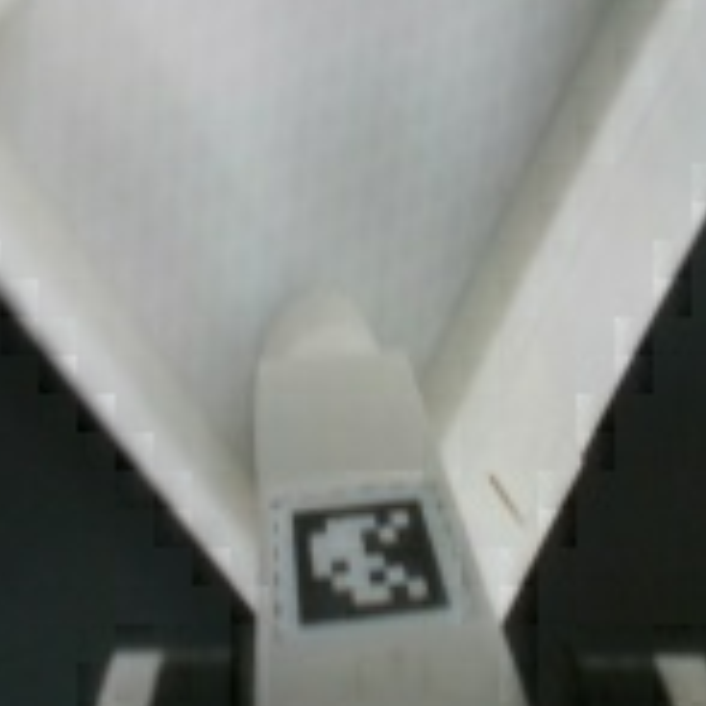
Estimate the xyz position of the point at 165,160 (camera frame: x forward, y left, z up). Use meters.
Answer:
(0.177, 0.044, 0.025)

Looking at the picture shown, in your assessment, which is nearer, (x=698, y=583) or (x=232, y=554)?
(x=232, y=554)

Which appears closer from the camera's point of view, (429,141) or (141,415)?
(141,415)

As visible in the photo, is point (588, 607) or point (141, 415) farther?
point (588, 607)

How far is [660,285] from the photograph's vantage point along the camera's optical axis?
17.2 cm

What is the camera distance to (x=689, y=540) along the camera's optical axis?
21.5cm

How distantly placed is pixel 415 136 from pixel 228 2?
4.8cm

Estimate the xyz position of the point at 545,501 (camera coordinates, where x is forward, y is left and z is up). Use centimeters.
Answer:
(17.6, -4.4, -1.9)

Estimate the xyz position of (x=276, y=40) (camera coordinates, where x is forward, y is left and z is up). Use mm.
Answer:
(177, 18, 41)

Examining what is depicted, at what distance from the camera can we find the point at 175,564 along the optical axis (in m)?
0.194

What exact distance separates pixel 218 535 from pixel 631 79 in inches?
4.17

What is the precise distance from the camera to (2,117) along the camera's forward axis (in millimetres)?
170

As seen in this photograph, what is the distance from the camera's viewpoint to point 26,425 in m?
0.183

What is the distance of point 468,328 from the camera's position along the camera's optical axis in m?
0.182

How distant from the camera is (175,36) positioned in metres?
0.174

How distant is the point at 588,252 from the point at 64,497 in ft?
0.422

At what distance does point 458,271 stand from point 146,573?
3.54 inches

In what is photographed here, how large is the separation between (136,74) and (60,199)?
0.024 metres

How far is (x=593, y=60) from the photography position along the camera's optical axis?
184 mm

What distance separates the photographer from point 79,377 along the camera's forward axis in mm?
155

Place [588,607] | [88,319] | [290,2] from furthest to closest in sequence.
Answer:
1. [588,607]
2. [290,2]
3. [88,319]

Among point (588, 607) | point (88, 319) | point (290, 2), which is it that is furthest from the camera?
point (588, 607)

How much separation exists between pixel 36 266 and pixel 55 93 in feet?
0.103
